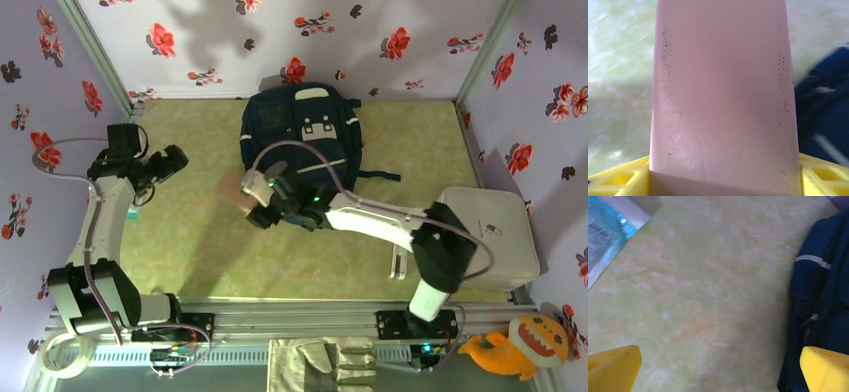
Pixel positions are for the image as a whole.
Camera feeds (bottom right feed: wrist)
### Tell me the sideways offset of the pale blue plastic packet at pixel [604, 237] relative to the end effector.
156 mm left

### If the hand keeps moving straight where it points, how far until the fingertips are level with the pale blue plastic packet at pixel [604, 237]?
about 150 mm

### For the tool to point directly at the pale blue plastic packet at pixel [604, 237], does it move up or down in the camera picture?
up

